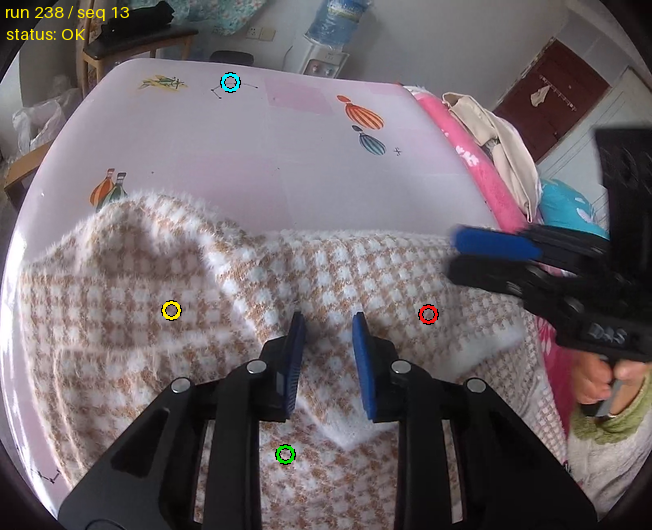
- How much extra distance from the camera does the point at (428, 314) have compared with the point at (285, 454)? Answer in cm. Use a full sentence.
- The point at (428, 314) is more remote from the camera than the point at (285, 454) by 5.4 centimeters.
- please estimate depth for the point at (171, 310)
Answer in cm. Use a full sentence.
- The camera sees the point at (171, 310) at a depth of 10.2 centimeters.
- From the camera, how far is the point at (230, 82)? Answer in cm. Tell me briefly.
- The depth of the point at (230, 82) is 26.4 centimeters.
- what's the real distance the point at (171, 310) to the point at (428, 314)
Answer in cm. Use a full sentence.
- The distance separating the point at (171, 310) and the point at (428, 314) is roughly 14.2 centimeters.
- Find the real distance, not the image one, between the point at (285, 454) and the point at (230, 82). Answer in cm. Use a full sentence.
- The real-world distance between the point at (285, 454) and the point at (230, 82) is approximately 39.4 centimeters.
